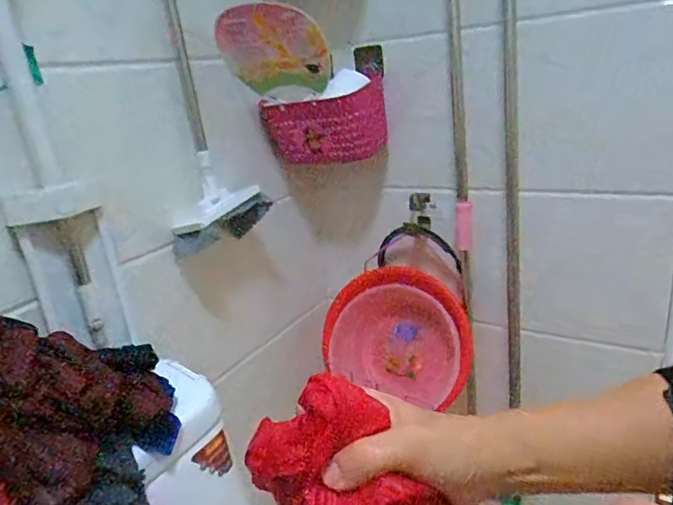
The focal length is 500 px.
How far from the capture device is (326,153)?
1.05m

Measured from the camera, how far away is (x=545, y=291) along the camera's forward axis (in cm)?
102.6

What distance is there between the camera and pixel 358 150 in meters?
1.03

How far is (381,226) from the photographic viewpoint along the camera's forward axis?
1.21 m

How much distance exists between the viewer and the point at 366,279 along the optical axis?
1144 mm

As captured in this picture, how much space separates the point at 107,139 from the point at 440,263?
69.3 cm

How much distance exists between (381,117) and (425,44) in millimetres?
179

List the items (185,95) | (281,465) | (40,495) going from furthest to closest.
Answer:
(185,95)
(40,495)
(281,465)

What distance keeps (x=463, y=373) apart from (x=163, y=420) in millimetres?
724

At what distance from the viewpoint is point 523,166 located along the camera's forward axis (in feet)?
3.04

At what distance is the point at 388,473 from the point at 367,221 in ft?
2.99

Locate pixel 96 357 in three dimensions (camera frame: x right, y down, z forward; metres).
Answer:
(-0.284, 0.125, 0.591)

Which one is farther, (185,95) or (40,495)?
(185,95)

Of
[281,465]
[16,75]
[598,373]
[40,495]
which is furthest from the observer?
[598,373]

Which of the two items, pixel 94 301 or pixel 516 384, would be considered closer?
pixel 94 301

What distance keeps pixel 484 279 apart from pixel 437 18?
560 mm

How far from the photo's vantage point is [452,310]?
110.9 cm

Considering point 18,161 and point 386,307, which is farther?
point 386,307

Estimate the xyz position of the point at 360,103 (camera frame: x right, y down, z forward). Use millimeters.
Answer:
(47, -292, 975)

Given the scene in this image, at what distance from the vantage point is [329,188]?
3.840 ft

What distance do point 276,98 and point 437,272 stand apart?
1.639ft

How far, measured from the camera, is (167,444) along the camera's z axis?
626 mm

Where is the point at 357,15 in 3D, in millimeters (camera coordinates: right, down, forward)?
(50, -550, 1157)
